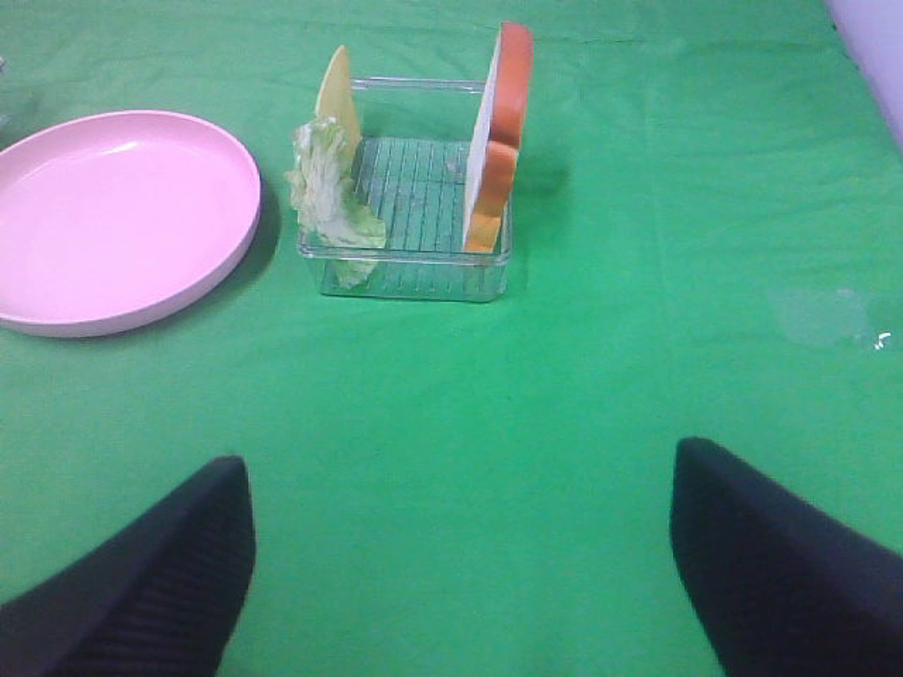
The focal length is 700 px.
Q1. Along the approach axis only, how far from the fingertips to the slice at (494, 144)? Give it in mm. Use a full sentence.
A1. Moving straight along its axis, the tool tip reaches the level of the slice at (494, 144) after 318 mm.

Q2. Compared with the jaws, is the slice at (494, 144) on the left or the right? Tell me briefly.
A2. Measured against the claw, the slice at (494, 144) lies right.

